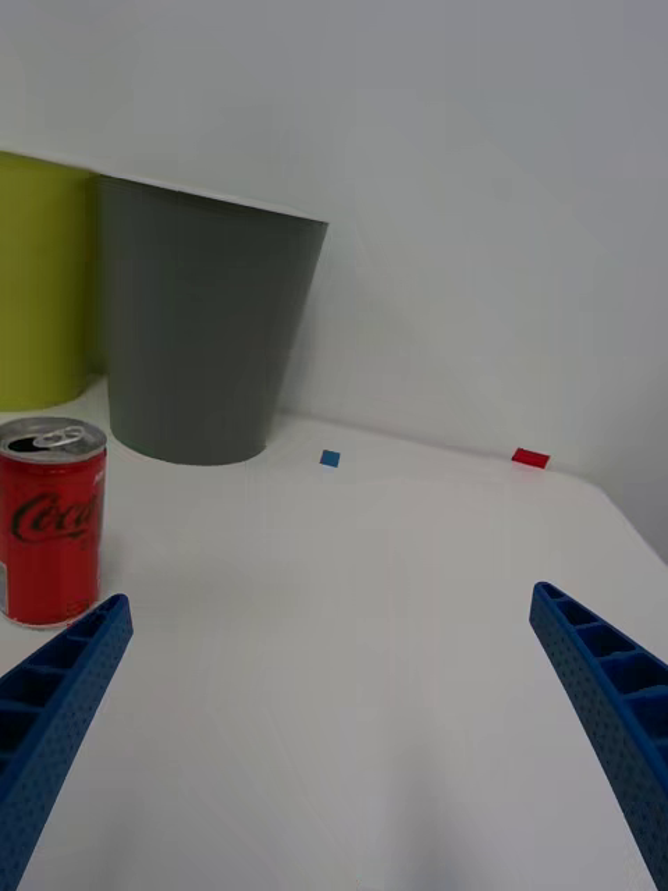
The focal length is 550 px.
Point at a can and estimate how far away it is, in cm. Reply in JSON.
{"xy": [52, 487], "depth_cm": 25.6}
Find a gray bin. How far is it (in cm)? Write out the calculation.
Position in the image: (201, 326)
Edges: (104, 311), (289, 351)
Apparent size = sqrt((289 - 104)^2 + (351 - 311)^2) = 189 px
Actual size: about 16.3 cm
Distance = focal length * actual size / apparent size = 550 * 16.3 / 189 = 47.4 cm
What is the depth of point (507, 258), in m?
0.591
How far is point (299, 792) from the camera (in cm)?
23.7
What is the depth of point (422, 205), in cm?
57.6
